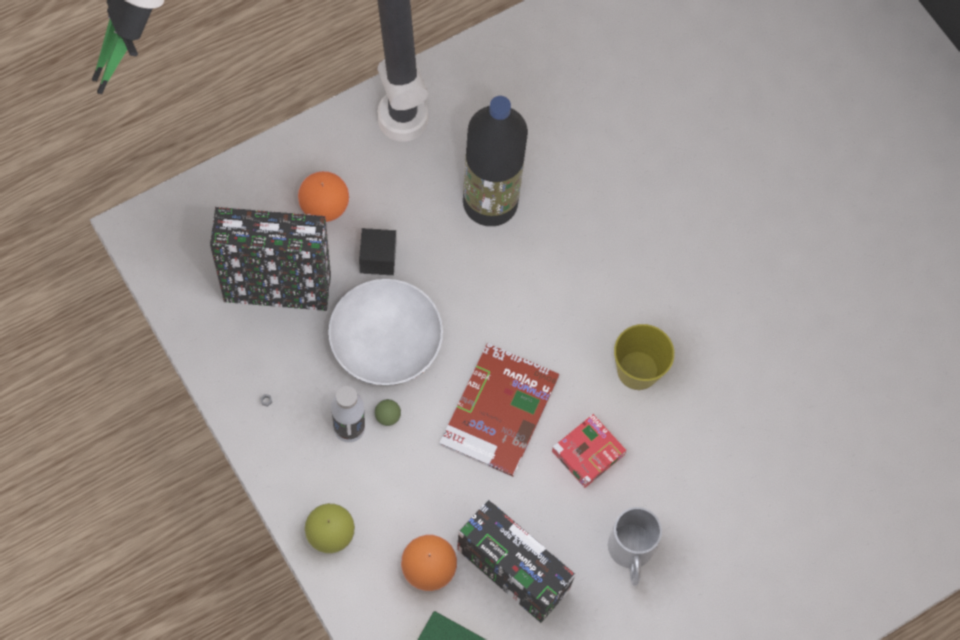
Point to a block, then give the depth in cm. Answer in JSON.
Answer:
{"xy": [377, 251], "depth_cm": 269.1}

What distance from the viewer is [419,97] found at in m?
2.715

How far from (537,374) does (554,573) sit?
0.341 m

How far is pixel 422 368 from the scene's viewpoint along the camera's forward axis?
2.644 metres

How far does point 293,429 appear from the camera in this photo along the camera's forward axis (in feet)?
8.644

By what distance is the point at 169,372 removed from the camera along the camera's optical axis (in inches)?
131.74

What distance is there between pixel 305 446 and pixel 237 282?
0.864ft

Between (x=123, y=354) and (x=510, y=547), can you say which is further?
(x=123, y=354)

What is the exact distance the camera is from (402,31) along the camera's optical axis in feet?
8.332

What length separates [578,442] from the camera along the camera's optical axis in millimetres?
2617

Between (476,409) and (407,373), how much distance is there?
0.383 feet

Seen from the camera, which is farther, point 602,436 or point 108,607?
point 108,607

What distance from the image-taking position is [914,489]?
2.638 m

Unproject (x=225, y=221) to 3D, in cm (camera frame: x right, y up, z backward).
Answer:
(-36.2, 14.0, -252.3)

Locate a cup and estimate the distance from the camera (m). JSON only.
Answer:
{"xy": [643, 355], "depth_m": 2.697}

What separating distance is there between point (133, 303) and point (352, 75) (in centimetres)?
65.0

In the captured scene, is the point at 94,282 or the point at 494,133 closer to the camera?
the point at 494,133

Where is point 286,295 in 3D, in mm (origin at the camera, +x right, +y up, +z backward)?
(-290, 37, -2662)

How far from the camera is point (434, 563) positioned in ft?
8.178
